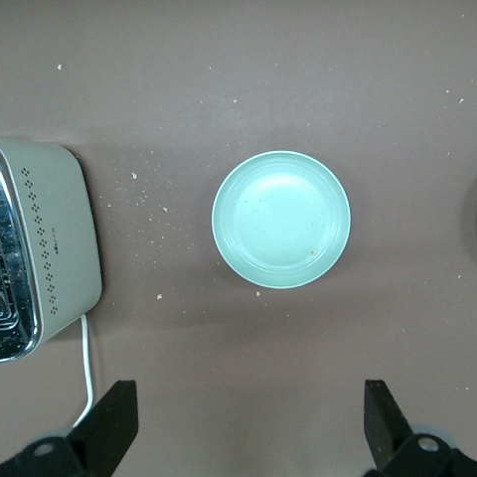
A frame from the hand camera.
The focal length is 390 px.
- Q: how far are the fingertips from the toaster at (x=46, y=248)?
A) 36.7 centimetres
B) 55.4 centimetres
- A
